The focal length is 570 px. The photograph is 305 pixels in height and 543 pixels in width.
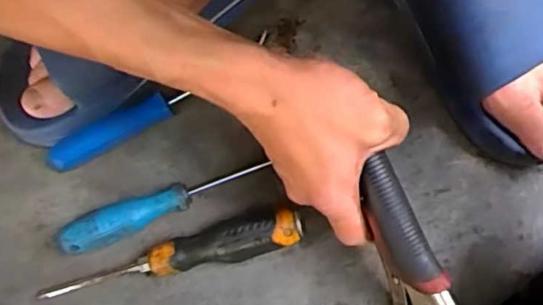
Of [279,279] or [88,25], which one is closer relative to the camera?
[88,25]

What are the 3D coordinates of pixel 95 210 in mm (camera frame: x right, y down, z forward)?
(-133, 44, 445)

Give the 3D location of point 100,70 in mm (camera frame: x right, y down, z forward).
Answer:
(-139, -67, 477)

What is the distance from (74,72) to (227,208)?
16.1cm

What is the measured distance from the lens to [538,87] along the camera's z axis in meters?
0.401

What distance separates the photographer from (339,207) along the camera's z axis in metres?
0.344

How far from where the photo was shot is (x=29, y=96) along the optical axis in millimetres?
467

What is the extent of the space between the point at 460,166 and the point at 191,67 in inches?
9.05

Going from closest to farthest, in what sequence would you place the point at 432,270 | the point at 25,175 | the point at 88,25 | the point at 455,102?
1. the point at 88,25
2. the point at 432,270
3. the point at 455,102
4. the point at 25,175

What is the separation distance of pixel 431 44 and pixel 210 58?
213mm

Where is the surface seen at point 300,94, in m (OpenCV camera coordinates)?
(0.017, -0.033, 0.324)

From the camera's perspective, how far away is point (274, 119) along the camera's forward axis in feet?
1.092

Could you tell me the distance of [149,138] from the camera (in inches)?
18.79

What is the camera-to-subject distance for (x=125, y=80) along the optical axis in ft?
1.612

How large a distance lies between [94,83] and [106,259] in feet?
0.461

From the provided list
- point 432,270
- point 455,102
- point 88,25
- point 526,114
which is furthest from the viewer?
point 455,102

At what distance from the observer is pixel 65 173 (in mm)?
484

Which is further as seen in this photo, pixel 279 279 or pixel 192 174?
pixel 192 174

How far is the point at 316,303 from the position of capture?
41.2 centimetres

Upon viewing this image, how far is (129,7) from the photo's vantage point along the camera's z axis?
0.312 metres

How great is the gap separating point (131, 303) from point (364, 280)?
0.170m

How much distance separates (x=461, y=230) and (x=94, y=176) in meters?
0.293
